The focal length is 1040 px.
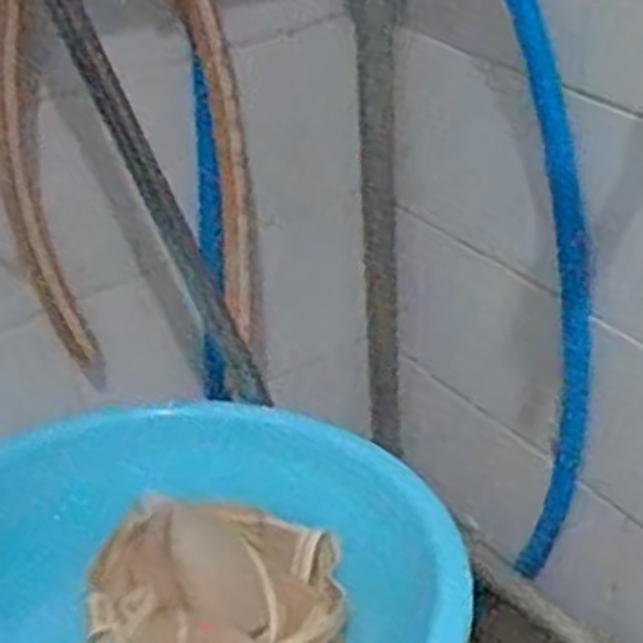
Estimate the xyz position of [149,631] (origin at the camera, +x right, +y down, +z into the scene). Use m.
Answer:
(-0.102, 0.184, 0.613)

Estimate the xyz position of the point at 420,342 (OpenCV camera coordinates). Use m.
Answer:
(0.085, 0.018, 0.900)

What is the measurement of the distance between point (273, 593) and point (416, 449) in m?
0.309

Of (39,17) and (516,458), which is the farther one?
(516,458)

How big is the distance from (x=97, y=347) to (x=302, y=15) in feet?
0.960

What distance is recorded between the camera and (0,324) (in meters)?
0.746

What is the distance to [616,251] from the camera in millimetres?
656

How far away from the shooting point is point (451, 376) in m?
0.896

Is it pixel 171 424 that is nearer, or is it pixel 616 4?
pixel 616 4

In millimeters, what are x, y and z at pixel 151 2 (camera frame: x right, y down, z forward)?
(-112, -210, 694)

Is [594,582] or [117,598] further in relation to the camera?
[594,582]

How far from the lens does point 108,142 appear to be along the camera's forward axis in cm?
72.2

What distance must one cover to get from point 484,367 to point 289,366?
6.92 inches

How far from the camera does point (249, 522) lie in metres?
0.713

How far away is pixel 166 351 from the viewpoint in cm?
84.5

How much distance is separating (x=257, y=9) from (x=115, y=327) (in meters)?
0.258

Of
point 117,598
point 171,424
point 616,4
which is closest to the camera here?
point 616,4

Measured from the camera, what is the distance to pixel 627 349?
68.1 centimetres

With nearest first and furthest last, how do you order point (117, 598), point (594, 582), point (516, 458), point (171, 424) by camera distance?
point (117, 598) → point (171, 424) → point (594, 582) → point (516, 458)

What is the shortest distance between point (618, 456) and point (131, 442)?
1.141 ft

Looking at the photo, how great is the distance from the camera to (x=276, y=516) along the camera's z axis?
2.368 feet

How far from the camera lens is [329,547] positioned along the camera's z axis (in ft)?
2.333

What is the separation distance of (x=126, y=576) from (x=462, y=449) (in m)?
0.359
